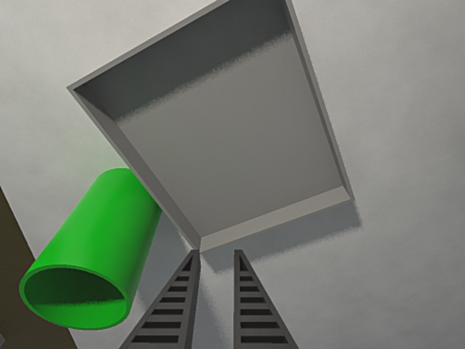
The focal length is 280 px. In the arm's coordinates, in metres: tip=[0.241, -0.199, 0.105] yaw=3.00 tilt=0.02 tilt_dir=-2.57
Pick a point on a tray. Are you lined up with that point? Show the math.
Tray: at (222, 122)
Spot straight below the gripper: (223, 142)
Error right in the image ≈ 0.000 m
Error up in the image ≈ 0.019 m
Image right, in the arm's axes = (cos(yaw), sin(yaw)) = (cos(3.00), sin(3.00)) = (-0.990, 0.141)
Image up, in the arm's axes = (-sin(yaw), cos(yaw)) = (-0.141, -0.990)
Move = error right × image right + error up × image up = 0.000 × (-0.990, 0.141) + 0.019 × (-0.141, -0.990) = (-0.003, -0.019) m
New position = tip + move = (0.241, -0.199) + (-0.003, -0.019) = (0.238, -0.218) m
Length of the move = √((-0.003)² + (-0.019)²) = 0.019 m
Lined up (within 0.02 m)? 0.019 < 0.02, so yes
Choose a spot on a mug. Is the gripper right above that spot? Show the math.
Mug: at (97, 247)
Spot straight below the gripper: (223, 142)
Error right in the image ≈ -0.083 m
Error up in the image ≈ -0.030 m
Image right, in the arm's axes = (cos(yaw), sin(yaw)) = (cos(3.00), sin(3.00)) = (-0.990, 0.141)
Image up, in the arm's axes = (-sin(yaw), cos(yaw)) = (-0.141, -0.990)
Move = error right × image right + error up × image up = -0.083 × (-0.990, 0.141) + (-0.030) × (-0.141, -0.990) = (0.086, 0.018) m
New position = tip + move = (0.241, -0.199) + (0.086, 0.018) = (0.327, -0.181) m
Length of the move = √(0.086² + 0.018²) = 0.088 m
Lined up (within 0.02 m)? 0.088 ≥ 0.02, so no
